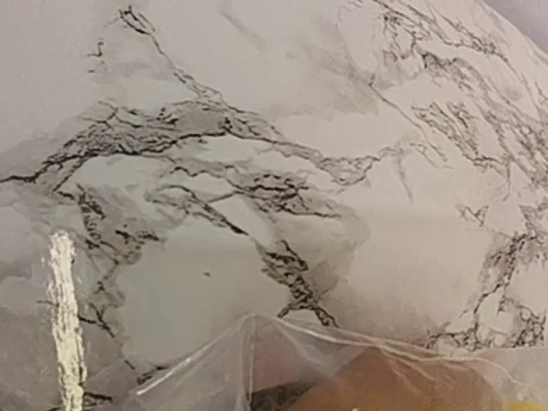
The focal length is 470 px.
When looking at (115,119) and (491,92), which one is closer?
(115,119)

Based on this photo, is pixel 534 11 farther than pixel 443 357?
Yes

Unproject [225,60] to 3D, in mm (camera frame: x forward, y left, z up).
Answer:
(170, 17, 54)

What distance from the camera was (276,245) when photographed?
0.515ft

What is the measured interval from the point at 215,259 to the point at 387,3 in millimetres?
203

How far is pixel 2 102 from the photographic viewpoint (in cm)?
11.6

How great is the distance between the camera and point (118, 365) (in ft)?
0.374

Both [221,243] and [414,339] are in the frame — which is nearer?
[221,243]

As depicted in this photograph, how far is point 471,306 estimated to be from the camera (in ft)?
0.715

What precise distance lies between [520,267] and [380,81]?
5.70 inches

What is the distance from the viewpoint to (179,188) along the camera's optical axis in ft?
0.465

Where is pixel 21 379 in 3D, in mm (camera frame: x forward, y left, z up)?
(98, 62, -42)

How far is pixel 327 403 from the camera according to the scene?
0.129 m

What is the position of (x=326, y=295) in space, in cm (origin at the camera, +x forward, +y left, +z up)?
(16.3, -1.9, -3.1)

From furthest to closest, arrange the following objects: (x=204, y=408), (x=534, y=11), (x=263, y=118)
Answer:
(x=534, y=11)
(x=263, y=118)
(x=204, y=408)

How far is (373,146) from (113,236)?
0.410ft

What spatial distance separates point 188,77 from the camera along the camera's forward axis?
15.7cm

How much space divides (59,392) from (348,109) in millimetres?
160

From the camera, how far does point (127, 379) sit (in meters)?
0.114

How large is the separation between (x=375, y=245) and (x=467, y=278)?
0.229 ft

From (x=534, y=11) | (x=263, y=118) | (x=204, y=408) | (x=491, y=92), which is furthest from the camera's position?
(x=534, y=11)

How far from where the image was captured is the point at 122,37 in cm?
14.7

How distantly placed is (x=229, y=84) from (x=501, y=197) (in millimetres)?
193
